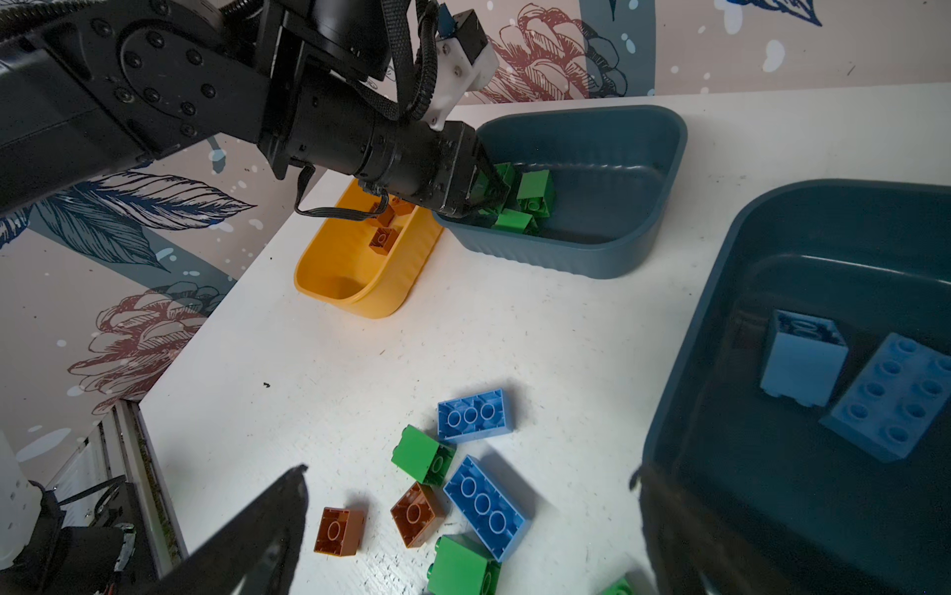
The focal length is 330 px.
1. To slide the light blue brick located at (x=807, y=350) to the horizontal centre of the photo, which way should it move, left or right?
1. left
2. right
1. left
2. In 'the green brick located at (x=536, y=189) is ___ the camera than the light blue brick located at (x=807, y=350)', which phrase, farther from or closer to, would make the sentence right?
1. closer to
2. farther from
2. farther from
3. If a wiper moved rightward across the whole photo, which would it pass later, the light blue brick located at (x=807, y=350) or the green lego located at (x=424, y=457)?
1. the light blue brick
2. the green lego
1. the light blue brick
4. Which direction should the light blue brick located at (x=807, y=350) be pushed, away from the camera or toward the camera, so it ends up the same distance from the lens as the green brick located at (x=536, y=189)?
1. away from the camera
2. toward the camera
1. away from the camera
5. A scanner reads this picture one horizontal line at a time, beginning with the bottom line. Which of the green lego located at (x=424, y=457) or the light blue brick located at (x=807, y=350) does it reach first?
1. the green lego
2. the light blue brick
1. the green lego
